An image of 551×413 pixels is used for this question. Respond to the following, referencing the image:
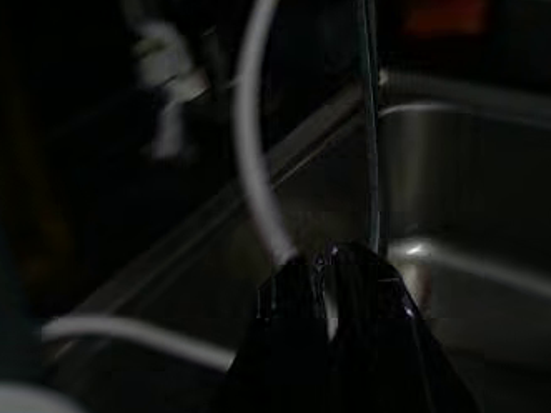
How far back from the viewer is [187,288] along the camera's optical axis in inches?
20.14

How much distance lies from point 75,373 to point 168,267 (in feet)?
0.333

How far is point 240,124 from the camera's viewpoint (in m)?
0.422

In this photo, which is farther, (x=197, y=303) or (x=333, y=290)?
(x=197, y=303)

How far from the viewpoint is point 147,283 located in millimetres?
486

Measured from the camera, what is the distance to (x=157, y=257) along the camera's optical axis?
49.7 centimetres

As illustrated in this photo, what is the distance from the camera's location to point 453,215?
0.724 meters

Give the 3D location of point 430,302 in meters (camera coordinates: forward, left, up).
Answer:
(0.713, -0.162, -0.100)

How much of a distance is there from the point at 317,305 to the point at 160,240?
0.432 m

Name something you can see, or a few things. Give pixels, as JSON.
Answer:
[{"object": "thin metal utensil", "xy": [363, 34]}]

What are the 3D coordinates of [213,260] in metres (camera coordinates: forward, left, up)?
(0.529, 0.048, -0.042)

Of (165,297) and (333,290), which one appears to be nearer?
(333,290)

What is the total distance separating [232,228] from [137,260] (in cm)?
8.6

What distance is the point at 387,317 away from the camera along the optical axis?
0.079m

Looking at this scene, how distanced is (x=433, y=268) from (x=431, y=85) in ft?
0.647

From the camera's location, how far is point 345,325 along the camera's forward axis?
0.079m

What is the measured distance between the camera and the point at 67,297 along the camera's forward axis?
18.15 inches
